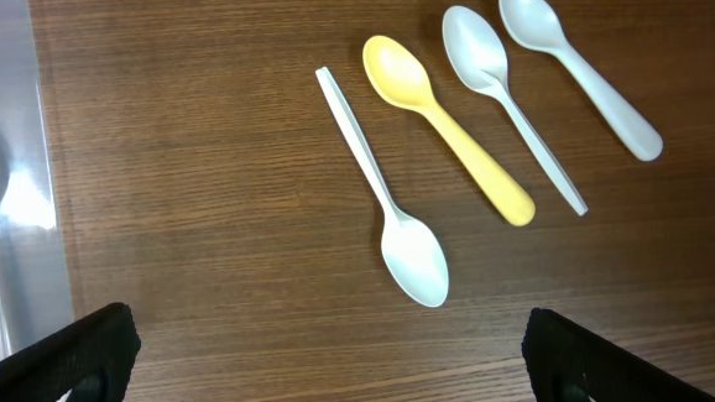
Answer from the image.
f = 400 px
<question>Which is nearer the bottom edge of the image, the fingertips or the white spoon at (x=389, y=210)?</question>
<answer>the fingertips</answer>
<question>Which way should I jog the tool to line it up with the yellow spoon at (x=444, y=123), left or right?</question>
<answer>right</answer>
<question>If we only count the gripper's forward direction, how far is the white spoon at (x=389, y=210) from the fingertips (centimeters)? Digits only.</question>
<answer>15.5</answer>
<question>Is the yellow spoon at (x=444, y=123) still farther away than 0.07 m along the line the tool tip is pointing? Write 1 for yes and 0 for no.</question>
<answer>1</answer>
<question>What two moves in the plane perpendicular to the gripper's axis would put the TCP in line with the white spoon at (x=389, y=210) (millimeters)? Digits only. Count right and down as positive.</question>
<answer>38, 55</answer>
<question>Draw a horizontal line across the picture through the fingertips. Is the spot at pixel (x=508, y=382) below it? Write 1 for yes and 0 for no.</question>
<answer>1</answer>
